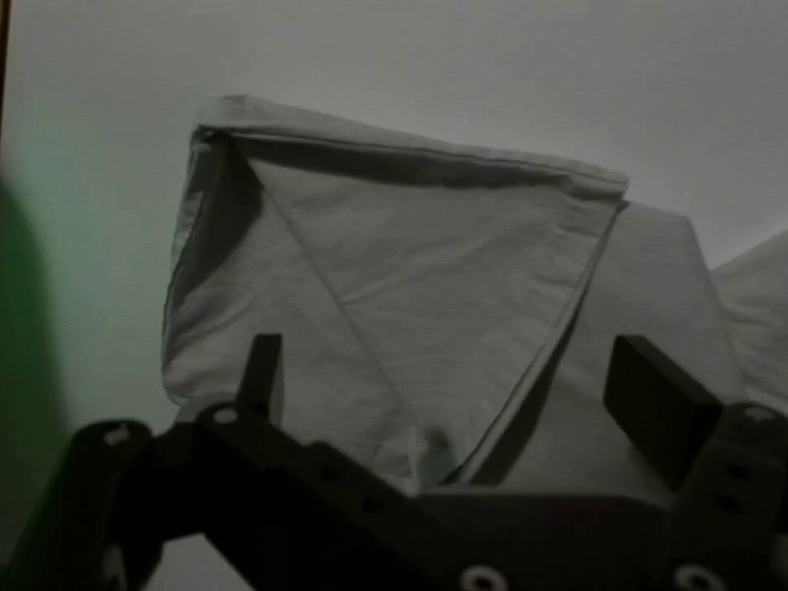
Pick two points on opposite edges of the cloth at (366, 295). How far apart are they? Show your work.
Actual size: about 18.3 cm
Edges: (173, 258), (563, 334)
Size in the image = sqrt((563 - 173)^2 + (334 - 258)^2) = 397 px
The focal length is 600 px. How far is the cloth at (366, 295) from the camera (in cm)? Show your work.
Distance from the camera = focal length * actual size / size in the image = 600 * 18.3 / 397 = 27.7 cm
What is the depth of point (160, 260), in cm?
34.7
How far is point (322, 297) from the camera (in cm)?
28.9
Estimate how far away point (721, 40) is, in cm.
20.3
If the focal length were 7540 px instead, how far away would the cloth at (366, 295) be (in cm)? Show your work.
Distance from the camera = focal length * actual size / size in the image = 7540 * 18.3 / 397 = 347.6 cm
